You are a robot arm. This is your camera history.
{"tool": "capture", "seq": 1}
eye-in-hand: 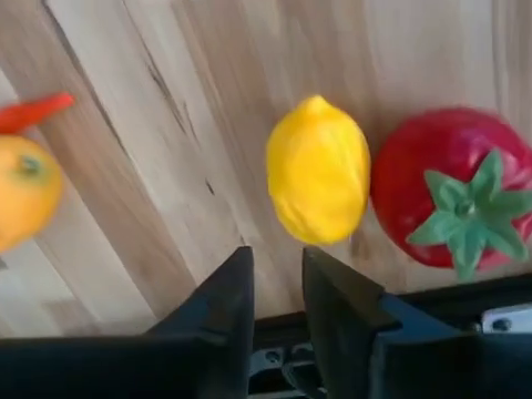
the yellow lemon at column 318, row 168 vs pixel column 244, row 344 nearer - pixel column 244, row 344
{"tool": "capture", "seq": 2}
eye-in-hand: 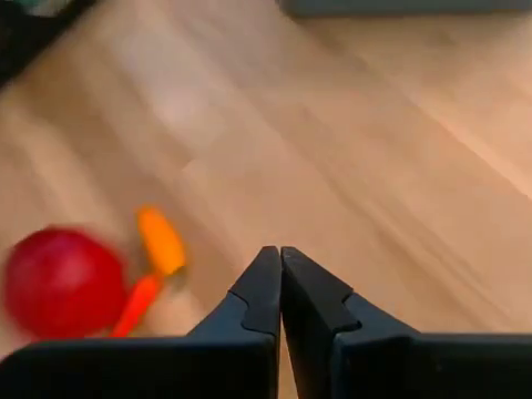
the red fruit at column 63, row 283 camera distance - 18 cm
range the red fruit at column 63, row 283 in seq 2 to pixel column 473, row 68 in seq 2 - 25 cm
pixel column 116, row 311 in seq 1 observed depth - 26 cm
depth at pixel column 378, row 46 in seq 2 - 23 cm
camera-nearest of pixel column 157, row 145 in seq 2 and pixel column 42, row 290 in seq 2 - pixel column 42, row 290 in seq 2
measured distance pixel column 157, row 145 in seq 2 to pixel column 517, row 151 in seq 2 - 21 cm
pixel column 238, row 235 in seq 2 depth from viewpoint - 21 cm
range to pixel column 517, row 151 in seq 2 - 19 cm
